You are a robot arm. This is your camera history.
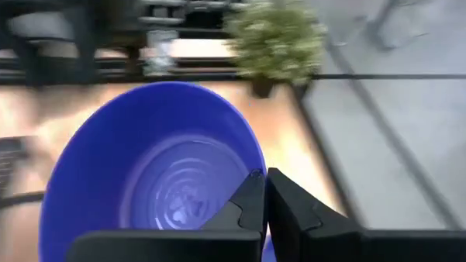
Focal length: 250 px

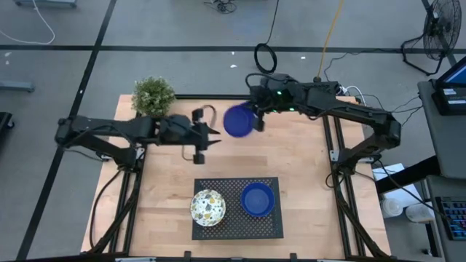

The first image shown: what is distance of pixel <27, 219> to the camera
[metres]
Roughly 0.37 m
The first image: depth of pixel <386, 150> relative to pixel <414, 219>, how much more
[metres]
Roughly 0.33 m
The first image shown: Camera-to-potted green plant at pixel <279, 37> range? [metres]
Roughly 0.44 m
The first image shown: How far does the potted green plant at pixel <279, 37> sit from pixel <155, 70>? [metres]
Roughly 0.31 m
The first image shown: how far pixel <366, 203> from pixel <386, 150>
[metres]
Roughly 0.52 m
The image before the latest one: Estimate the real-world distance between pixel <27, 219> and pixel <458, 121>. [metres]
Roughly 2.79 m
